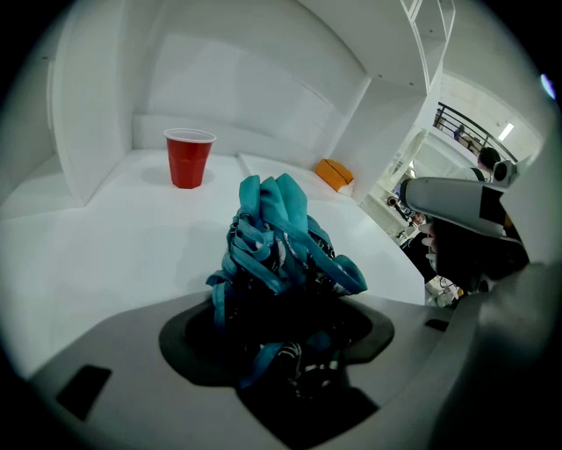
the surface at x=346, y=212 camera depth (mm): 372
the red cup at x=190, y=158 or the surface at x=255, y=130 in front: red cup at x=190, y=158
real distance the orange pack at x=334, y=173 to the red cup at x=190, y=158 (mm): 469
the orange pack at x=334, y=173 camera depth (mm): 469
the surface at x=277, y=272 z-depth (mm): 86
sensor-to-surface at x=361, y=148 distance (mm): 454
